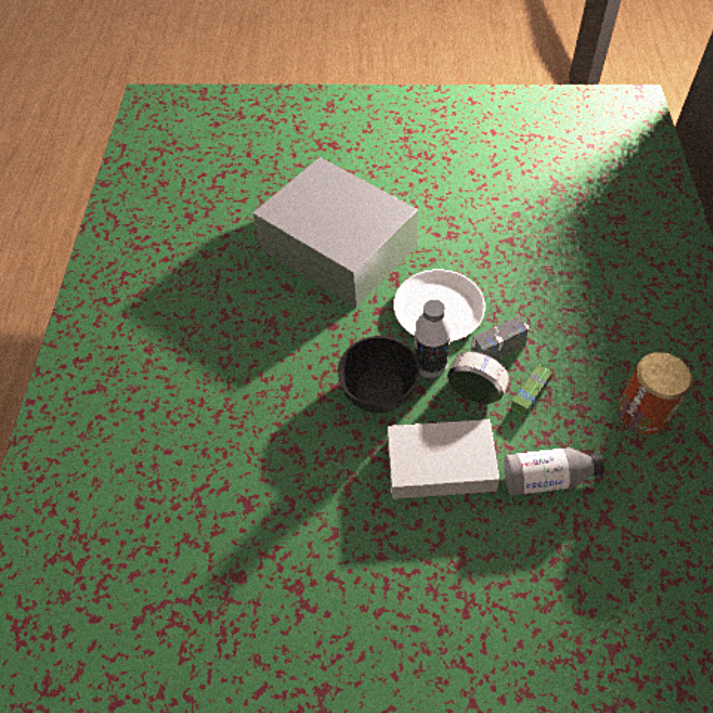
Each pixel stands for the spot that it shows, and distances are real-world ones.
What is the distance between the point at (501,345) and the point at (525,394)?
Approximately 83 millimetres.
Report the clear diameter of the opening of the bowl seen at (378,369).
Approximately 110 millimetres.
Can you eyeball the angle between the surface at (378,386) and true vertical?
Approximately 90°.
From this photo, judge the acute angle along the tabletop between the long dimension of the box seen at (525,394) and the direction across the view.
Approximately 53°.
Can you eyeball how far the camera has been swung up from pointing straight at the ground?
Approximately 34°.
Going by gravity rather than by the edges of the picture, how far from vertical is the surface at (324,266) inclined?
Approximately 0°.
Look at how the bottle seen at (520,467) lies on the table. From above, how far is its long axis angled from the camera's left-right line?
Approximately 5°.
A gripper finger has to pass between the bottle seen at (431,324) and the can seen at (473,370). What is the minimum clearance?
Approximately 14 millimetres.
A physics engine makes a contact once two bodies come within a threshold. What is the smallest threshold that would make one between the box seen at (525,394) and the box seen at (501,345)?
Approximately 46 millimetres.
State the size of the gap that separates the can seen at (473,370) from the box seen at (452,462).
Approximately 37 millimetres.
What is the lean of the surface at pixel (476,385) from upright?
Approximately 0°.
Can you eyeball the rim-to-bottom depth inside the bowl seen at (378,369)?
Approximately 52 millimetres.
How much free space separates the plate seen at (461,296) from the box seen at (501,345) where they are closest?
Approximately 24 millimetres.
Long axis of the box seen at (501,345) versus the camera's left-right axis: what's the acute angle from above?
Approximately 26°.
